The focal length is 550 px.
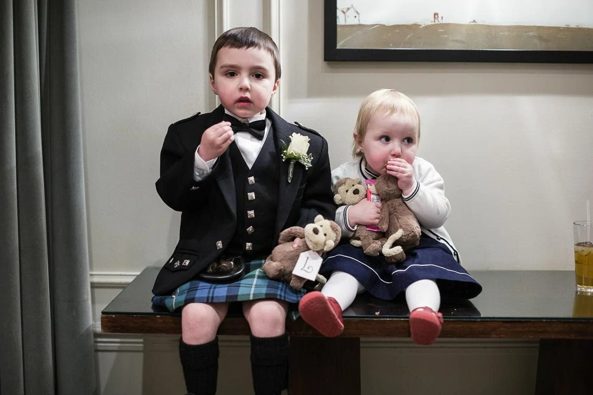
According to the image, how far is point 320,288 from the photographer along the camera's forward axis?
4.89 feet

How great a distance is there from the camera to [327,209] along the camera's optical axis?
1.57m

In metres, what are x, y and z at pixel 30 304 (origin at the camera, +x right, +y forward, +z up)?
(-0.82, 1.68, -0.33)

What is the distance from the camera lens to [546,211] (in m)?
1.91

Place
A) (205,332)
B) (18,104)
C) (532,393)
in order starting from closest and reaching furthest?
1. (205,332)
2. (18,104)
3. (532,393)

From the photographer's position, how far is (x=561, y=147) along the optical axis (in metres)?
1.89

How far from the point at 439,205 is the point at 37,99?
124cm

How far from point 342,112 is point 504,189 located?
629 millimetres

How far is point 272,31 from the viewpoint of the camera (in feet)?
5.84

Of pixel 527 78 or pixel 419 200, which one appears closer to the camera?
pixel 419 200

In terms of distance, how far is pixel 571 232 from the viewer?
192 cm

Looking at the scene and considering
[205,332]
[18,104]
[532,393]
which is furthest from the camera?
[532,393]

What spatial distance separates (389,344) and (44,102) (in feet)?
4.64

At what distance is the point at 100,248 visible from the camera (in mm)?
1907

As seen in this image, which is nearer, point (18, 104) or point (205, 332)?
point (205, 332)

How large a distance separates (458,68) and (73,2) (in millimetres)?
1262

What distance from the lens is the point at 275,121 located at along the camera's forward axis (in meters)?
1.58

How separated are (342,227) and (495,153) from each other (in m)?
0.68

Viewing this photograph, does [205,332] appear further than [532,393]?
No

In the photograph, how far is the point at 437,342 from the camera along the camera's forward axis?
6.40 feet

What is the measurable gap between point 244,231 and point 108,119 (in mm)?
698

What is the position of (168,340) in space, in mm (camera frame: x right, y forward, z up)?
(-452, 1933, -506)

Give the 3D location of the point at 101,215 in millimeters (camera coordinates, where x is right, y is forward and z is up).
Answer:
(-678, 1896, -64)
